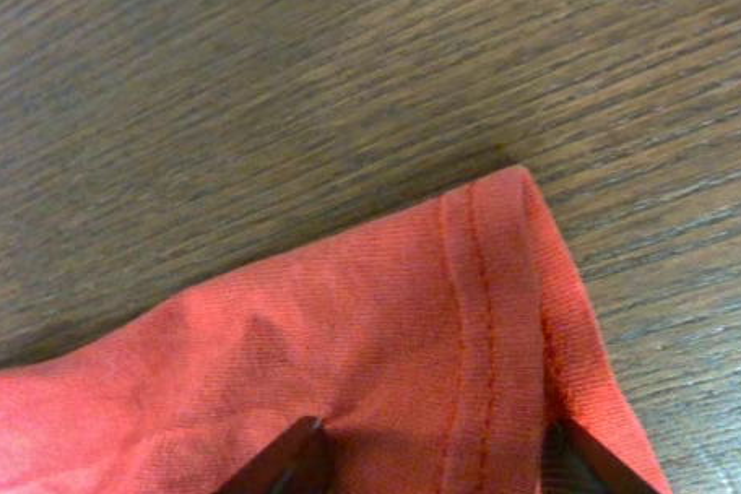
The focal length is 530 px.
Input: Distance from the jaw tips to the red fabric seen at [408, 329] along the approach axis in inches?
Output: 0.3 inches
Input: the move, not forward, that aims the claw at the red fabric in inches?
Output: left: 0.2 inches and up: 0.7 inches
